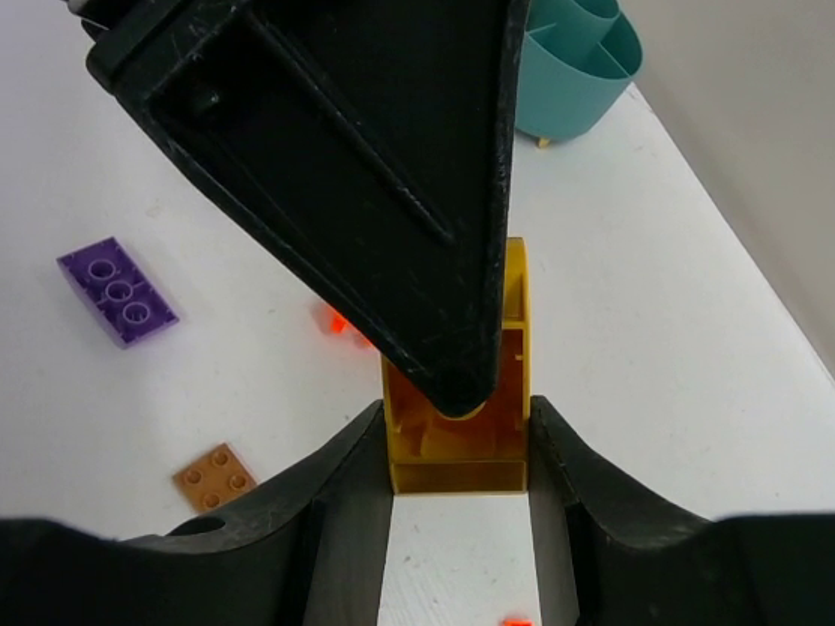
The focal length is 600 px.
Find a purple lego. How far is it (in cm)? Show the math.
Pixel: (101, 270)
Opposite edges: (83, 248), (151, 334)
Apparent span = sqrt((151 - 83)^2 + (334 - 248)^2) = 110 px
Physical span: about 6.3 cm
Distance from the camera = focal length * physical span / apparent span = 600 * 6.3 / 110 = 34.4 cm
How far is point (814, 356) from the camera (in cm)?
62.0
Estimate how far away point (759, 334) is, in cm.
59.1
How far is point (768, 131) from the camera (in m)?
0.626
